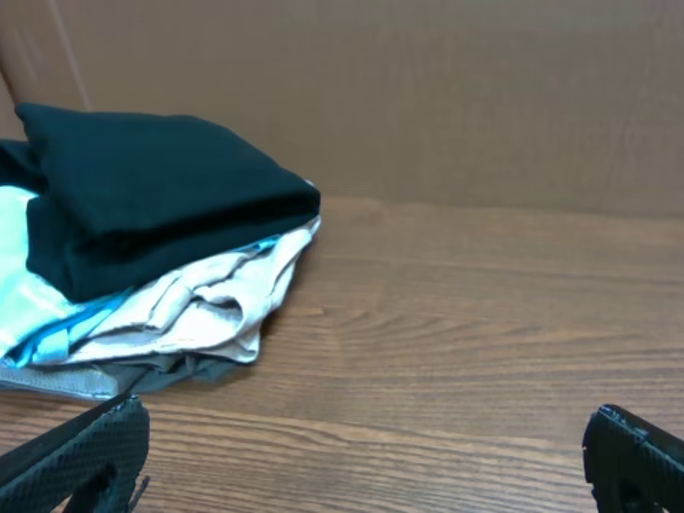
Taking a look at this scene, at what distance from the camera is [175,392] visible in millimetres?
326

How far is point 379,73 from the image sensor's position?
527 millimetres

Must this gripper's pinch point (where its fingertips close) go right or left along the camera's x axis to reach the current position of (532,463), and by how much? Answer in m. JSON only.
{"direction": "right", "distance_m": 0.109}

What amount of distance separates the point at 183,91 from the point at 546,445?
21.37 inches

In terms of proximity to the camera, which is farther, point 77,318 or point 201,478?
point 77,318

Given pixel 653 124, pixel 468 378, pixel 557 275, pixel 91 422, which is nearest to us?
pixel 91 422

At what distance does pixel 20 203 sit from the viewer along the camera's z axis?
0.361 m

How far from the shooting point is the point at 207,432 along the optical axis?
0.296 meters

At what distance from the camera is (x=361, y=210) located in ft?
1.916

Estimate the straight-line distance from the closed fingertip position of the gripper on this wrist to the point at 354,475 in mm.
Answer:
197

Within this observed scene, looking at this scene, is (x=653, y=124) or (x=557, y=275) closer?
(x=557, y=275)

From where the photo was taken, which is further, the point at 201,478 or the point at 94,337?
the point at 94,337

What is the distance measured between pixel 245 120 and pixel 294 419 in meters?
0.404

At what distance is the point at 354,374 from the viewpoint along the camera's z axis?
33.8 centimetres

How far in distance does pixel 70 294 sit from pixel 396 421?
0.744ft

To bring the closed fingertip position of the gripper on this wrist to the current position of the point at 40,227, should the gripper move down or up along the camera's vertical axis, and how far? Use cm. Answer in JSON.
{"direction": "up", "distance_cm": 5.4}

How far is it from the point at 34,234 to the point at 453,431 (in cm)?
31.3

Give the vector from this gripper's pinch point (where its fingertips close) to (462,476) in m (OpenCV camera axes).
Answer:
(0.065, 0.095, 0.170)

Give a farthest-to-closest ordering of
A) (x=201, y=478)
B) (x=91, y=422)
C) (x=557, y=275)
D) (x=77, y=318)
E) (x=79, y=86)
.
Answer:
(x=79, y=86), (x=557, y=275), (x=77, y=318), (x=201, y=478), (x=91, y=422)

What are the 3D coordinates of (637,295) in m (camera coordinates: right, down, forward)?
(0.281, 0.037, 0.419)

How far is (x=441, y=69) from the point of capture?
0.514 m

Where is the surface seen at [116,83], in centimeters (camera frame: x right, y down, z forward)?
(-27.8, -21.4, 58.7)

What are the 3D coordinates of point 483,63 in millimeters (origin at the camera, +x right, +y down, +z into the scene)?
(157, -214, 503)

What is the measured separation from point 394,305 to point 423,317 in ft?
0.098

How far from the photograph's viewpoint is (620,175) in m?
0.544

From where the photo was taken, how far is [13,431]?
301 millimetres

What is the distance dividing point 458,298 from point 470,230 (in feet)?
0.468
